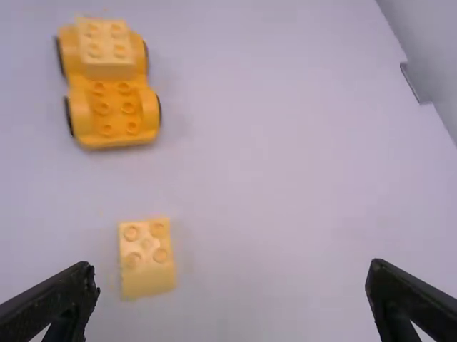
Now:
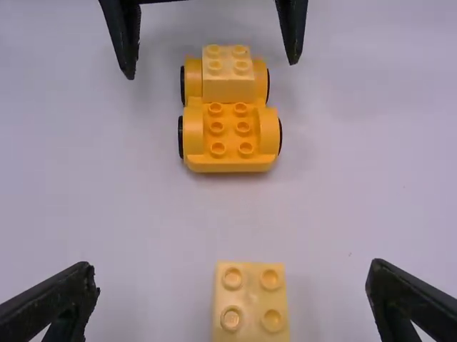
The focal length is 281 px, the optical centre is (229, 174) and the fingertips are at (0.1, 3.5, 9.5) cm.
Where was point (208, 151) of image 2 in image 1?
[98, 132]
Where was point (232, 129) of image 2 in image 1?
[117, 109]
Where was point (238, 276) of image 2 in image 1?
[135, 231]
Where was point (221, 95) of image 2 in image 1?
[103, 76]
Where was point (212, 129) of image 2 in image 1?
[98, 110]
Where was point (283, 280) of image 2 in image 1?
[168, 228]
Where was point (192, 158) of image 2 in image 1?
[84, 139]
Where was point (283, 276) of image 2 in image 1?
[168, 226]
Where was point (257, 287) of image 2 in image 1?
[149, 236]
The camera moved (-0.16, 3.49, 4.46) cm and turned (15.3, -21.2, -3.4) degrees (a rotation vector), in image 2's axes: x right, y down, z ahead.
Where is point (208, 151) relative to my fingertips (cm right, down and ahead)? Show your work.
Same point in image 1: (98, 132)
Lens distortion: small
With the camera's turn undone = (98, 132) rotated by (-15.3, 21.2, 3.4) degrees = (211, 205)
Shift in y = 205 - 151 = 54 px
Pixels from centre = 205 - 174 = 31 px
Depth = (focal length * move down - pixels from centre * move ahead) / shift = (281 * 3.49 - 31 * 4.46) / 54 = (980.69 - 138.26) / 54 = 842.43 / 54 = 15.6 cm
Right of the camera = (x - centre x) * depth / focal length = (208 - 229) * 15.6 / 281 = -1.2 cm
Down from the camera = (y - centre y) * depth / focal length = (151 - 174) * 15.6 / 281 = -1.3 cm
From the fingertips = (right, down, depth) - fingertips = (-1.2, -1.3, 15.6) - (0.1, 3.5, 9.5) = (-1.3, -4.8, 6.1) cm
Between the fingers? no
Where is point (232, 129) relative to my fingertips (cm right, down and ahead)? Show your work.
Same point in image 1: (117, 109)
Lens distortion: small
With the camera's turn undone = (117, 109) rotated by (-15.3, 21.2, 3.4) degrees = (230, 185)
Shift in y = 185 - 129 = 56 px
Pixels from centre = 185 - 174 = 11 px
Depth = (focal length * move down - pixels from centre * move ahead) / shift = (281 * 3.49 - 11 * 4.46) / 56 = (980.69 - 49.06) / 56 = 931.63 / 56 = 16.6 cm
Right of the camera = (x - centre x) * depth / focal length = (232 - 229) * 16.6 / 281 = 0.2 cm
Down from the camera = (y - centre y) * depth / focal length = (129 - 174) * 16.6 / 281 = -2.7 cm
From the fingertips = (right, down, depth) - fingertips = (0.2, -2.7, 16.6) - (0.1, 3.5, 9.5) = (0.1, -6.2, 7.1) cm
Between the fingers? no
